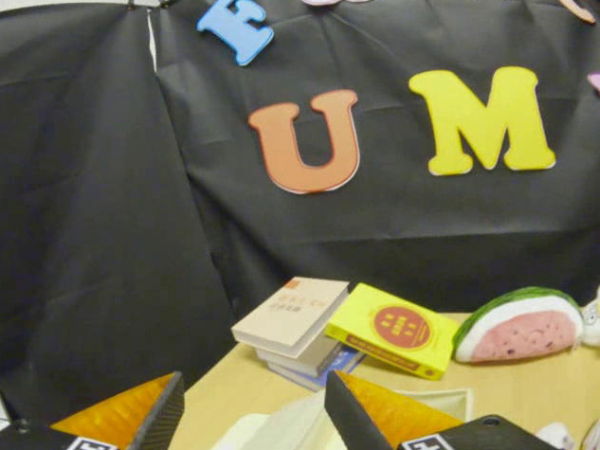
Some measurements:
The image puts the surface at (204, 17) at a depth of 805 millimeters.
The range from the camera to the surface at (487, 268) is 700 millimeters.
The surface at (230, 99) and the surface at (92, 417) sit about 995 millimeters from each other.
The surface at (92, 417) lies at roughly 71 millimeters from the camera.
